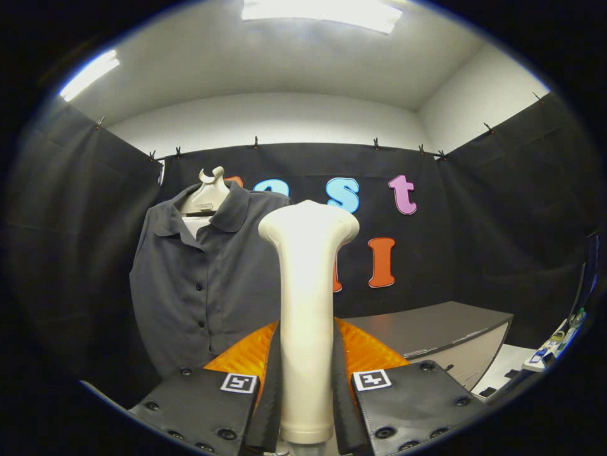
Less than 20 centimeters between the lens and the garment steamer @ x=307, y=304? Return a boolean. true
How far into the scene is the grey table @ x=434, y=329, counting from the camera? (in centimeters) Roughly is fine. 39
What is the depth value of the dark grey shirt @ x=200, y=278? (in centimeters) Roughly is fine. 41
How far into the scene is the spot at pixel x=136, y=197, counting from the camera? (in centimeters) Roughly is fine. 98
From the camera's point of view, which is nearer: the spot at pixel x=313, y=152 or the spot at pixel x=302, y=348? spot at pixel x=302, y=348
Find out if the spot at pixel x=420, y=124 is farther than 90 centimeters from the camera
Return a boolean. true
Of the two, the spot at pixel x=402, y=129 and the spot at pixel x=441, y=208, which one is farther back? spot at pixel x=402, y=129
